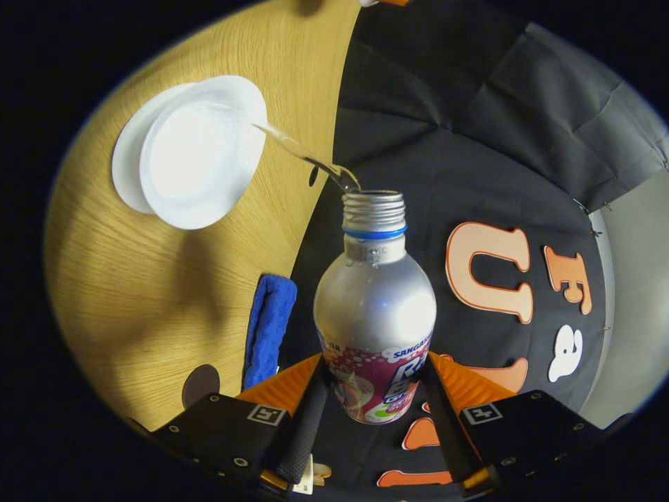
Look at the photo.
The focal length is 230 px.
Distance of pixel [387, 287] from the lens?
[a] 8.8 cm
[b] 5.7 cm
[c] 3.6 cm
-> a
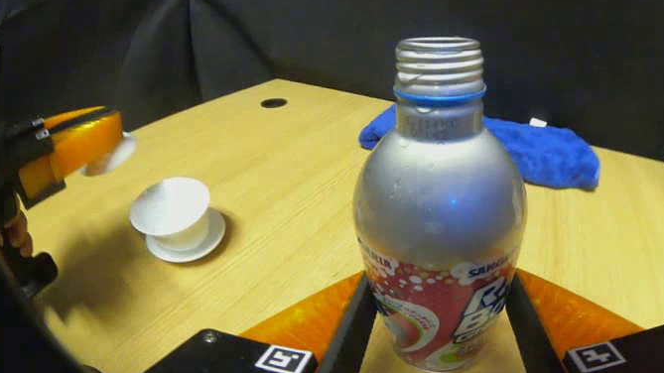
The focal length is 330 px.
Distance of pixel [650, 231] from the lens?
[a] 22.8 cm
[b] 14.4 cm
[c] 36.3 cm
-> a
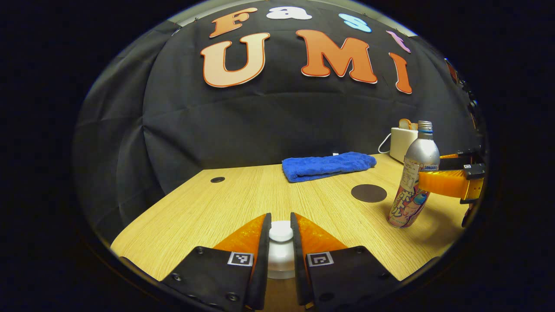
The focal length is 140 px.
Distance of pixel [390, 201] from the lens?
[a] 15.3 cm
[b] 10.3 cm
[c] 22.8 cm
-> c
